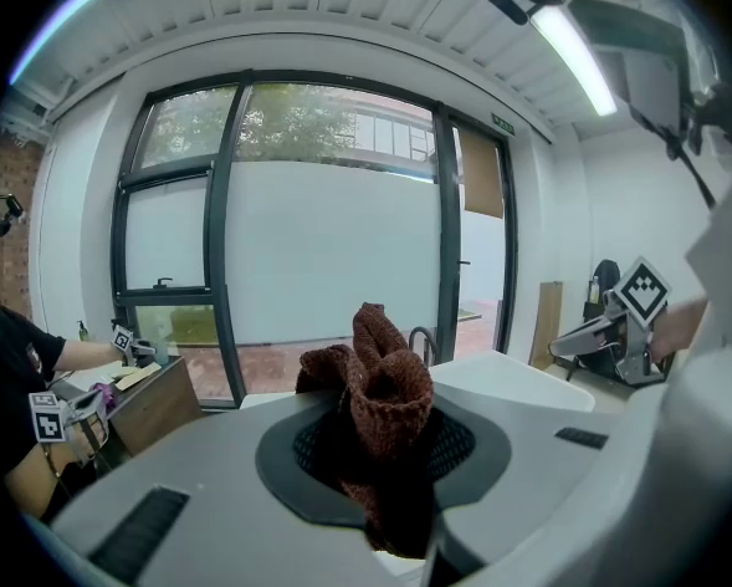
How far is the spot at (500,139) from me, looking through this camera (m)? approximately 1.39 meters
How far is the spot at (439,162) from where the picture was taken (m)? approximately 1.27 meters
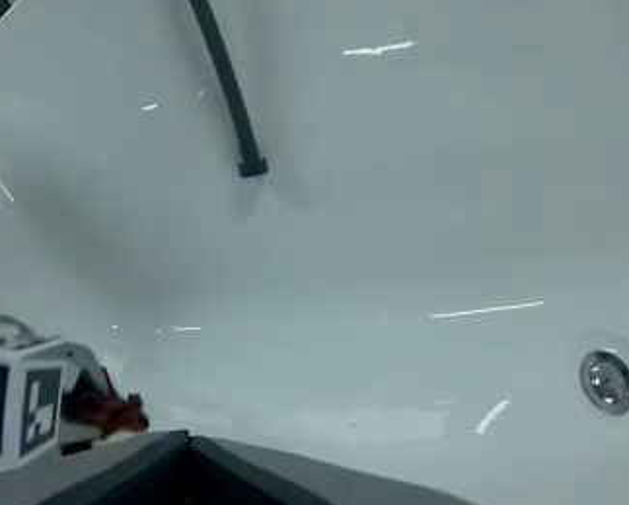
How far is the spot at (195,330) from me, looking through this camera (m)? approximately 0.32 meters
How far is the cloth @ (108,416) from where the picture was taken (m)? approximately 0.19 meters
